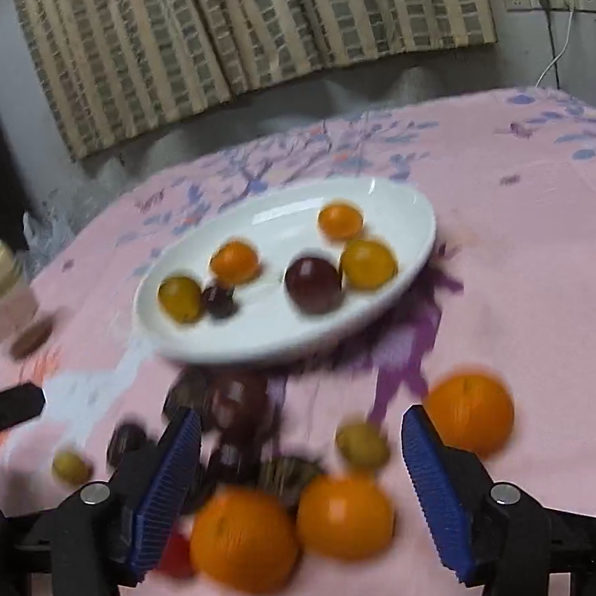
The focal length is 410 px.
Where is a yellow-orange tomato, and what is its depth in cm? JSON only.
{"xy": [235, 266], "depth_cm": 33.6}
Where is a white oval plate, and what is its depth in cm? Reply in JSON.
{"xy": [268, 329], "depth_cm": 29.2}
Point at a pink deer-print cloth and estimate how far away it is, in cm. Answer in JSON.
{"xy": [575, 239], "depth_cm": 26.7}
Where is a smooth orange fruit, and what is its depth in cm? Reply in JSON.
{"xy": [242, 543], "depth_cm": 13.7}
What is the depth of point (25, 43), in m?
1.037
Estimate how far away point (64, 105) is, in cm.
114.8
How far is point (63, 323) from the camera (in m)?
0.415
